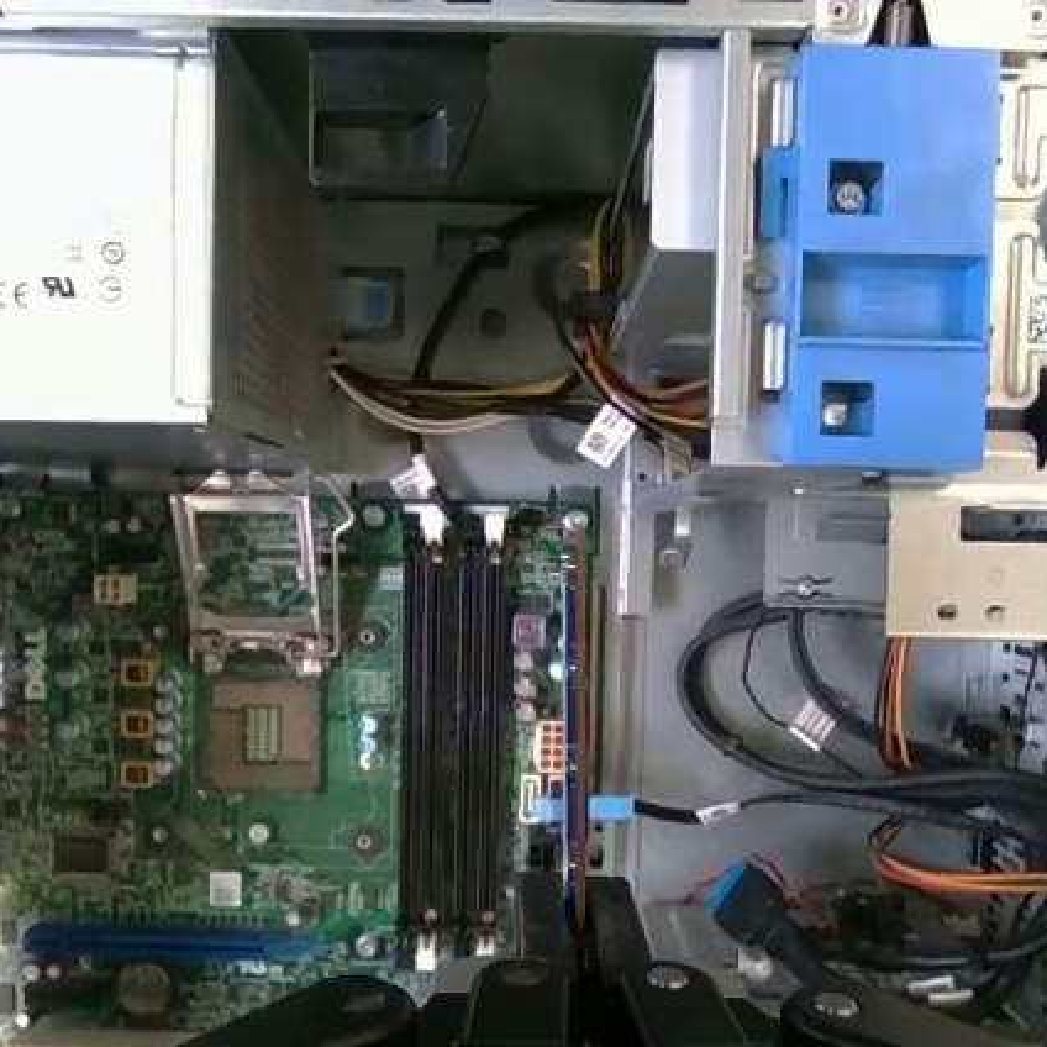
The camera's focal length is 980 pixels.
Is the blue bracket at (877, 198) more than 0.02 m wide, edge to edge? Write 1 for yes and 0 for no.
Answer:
1
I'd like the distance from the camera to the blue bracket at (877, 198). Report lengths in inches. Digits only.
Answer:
7.6
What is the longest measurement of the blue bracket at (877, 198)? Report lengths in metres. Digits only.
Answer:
0.082
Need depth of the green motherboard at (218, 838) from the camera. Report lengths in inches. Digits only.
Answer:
14.1
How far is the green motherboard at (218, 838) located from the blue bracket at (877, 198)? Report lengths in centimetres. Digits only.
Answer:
29.6
